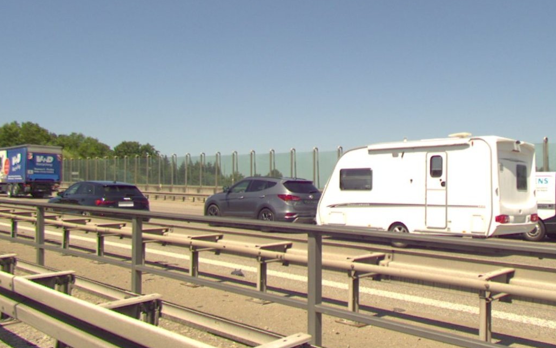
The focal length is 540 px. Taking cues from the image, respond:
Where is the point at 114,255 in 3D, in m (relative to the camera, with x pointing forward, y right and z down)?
(10.27, -2.95, 1.44)

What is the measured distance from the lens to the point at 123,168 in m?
50.4

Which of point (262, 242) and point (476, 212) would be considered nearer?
point (476, 212)

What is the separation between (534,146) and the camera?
10105 mm

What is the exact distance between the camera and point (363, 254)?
1149 cm

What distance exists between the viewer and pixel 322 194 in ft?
48.2

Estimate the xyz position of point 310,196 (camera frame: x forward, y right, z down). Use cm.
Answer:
(1515, 93, 60)

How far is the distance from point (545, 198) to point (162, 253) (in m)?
7.65

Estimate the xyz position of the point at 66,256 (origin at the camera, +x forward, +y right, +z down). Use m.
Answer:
(10.03, -3.69, 1.41)

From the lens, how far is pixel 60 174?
42698 mm

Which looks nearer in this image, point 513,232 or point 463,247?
point 513,232

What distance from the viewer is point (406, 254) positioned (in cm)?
1160

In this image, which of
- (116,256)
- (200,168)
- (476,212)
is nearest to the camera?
(116,256)

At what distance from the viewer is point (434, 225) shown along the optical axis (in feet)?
38.5

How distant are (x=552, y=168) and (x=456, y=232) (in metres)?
2.44

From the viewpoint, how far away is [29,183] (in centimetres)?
4228

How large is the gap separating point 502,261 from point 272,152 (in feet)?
84.8

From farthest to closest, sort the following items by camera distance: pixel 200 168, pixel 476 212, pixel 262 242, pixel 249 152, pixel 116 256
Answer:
pixel 200 168, pixel 249 152, pixel 262 242, pixel 476 212, pixel 116 256

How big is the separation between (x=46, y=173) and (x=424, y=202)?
119ft

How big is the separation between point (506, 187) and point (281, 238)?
661 centimetres

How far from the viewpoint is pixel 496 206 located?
10.6 m

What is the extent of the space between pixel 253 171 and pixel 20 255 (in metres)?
27.0
